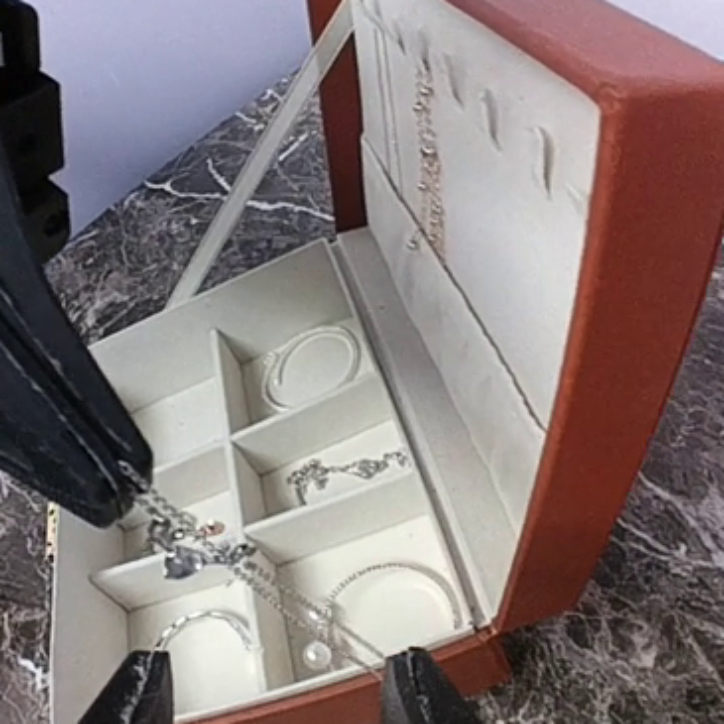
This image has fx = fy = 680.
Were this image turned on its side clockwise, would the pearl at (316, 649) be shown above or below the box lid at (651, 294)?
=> above
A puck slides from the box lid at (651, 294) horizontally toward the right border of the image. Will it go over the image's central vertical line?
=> no
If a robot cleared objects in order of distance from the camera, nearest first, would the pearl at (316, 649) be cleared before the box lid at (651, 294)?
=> no
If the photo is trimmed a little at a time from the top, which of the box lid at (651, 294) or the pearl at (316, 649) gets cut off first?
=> the box lid
